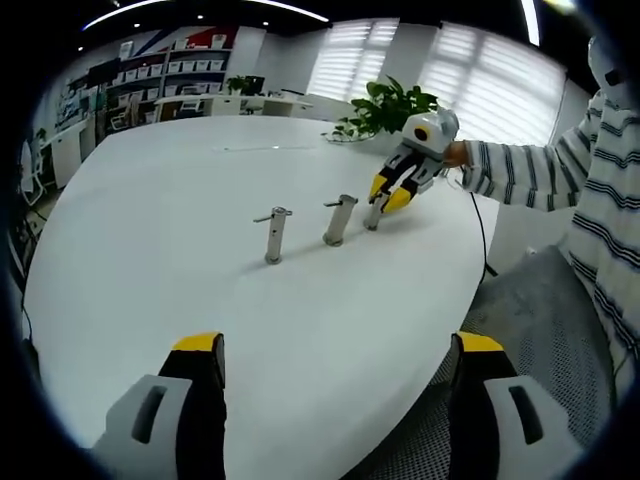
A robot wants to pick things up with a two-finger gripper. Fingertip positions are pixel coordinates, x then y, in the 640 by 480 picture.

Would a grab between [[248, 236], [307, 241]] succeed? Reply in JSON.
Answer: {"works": true}

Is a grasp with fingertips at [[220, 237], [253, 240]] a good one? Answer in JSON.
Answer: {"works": false, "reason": "misses"}

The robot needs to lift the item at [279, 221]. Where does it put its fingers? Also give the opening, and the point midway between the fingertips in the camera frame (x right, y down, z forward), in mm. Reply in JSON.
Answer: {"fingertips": [[249, 233], [306, 238]], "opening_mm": 57, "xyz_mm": [-55, -8, 204]}

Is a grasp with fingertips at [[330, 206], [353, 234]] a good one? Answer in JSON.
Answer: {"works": true}

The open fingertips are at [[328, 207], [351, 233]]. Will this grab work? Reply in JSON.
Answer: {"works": true}

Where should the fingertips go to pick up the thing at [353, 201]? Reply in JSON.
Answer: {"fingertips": [[325, 215], [349, 228]]}

